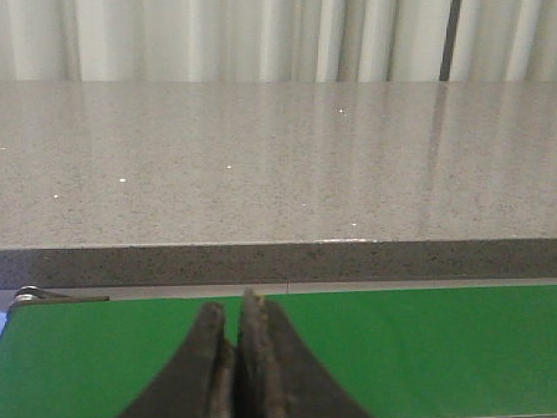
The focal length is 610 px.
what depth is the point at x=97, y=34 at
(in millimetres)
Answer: Close to 1067 mm.
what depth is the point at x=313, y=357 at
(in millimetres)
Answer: Close to 96 mm.
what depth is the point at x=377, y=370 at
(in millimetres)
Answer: Close to 429 mm.
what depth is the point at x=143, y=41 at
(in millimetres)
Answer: Close to 1114 mm.
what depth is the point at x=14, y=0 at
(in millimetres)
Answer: Close to 1026 mm.
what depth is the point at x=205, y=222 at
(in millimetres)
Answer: Close to 577 mm.
